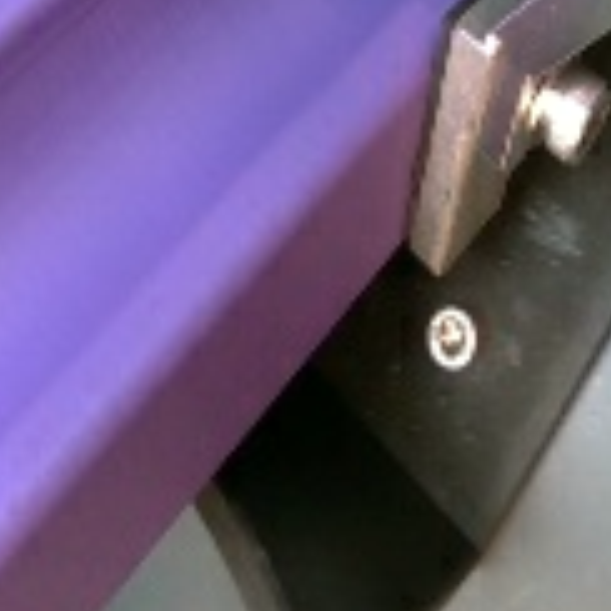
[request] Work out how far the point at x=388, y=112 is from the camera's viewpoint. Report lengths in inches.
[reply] 4.5 in.
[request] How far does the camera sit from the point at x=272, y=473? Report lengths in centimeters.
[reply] 13.9 cm.
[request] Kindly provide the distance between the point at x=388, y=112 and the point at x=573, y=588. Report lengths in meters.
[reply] 0.089 m.
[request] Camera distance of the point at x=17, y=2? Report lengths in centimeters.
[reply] 12.0 cm.
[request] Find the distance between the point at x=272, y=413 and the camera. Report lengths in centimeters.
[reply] 15.3 cm.
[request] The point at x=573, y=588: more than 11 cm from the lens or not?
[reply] Yes.
